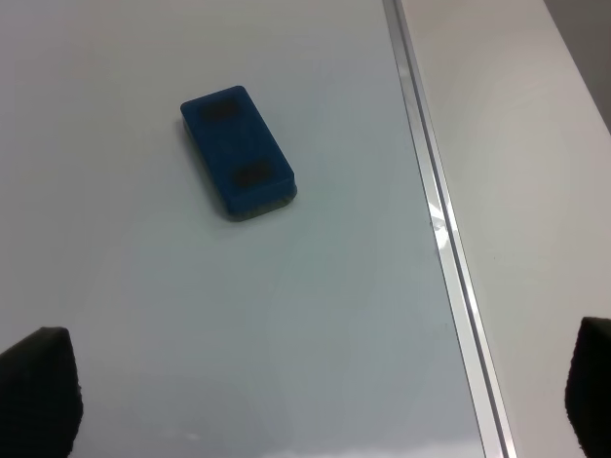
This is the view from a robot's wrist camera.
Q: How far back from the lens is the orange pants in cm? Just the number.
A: not in view
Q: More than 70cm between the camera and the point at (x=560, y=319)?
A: no
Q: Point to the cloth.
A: not visible
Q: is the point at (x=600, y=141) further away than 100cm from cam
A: no
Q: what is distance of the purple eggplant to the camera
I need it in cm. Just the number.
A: not in view
